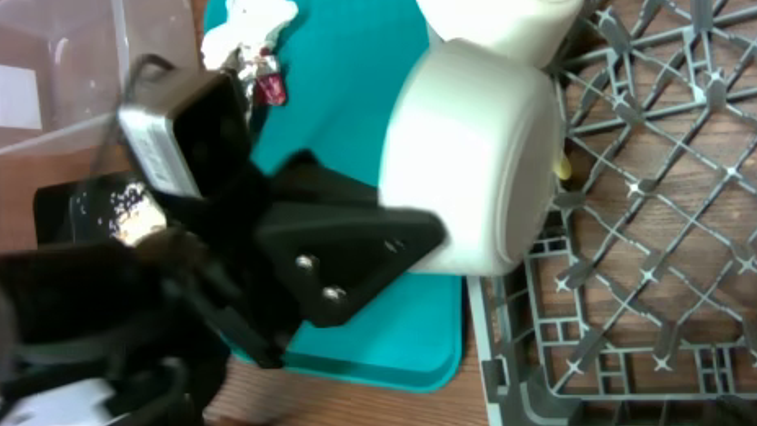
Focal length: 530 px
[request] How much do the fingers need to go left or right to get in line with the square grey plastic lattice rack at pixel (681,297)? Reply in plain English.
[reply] With respect to the gripper tips, the lateral displacement of the square grey plastic lattice rack at pixel (681,297) is 6.5 inches right.
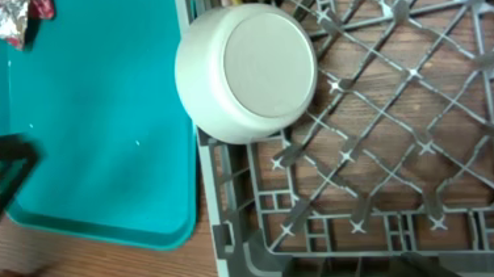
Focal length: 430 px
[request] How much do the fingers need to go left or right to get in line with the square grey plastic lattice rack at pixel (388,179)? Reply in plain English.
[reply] With respect to the gripper tips, the lateral displacement of the square grey plastic lattice rack at pixel (388,179) is 6.9 inches right.
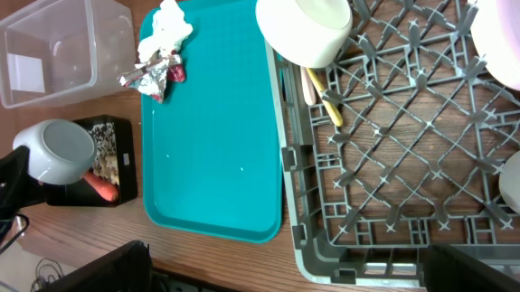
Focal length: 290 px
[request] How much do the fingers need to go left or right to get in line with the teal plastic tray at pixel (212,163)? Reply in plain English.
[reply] With respect to the gripper tips, the lateral displacement of the teal plastic tray at pixel (212,163) is 5.3 inches left.
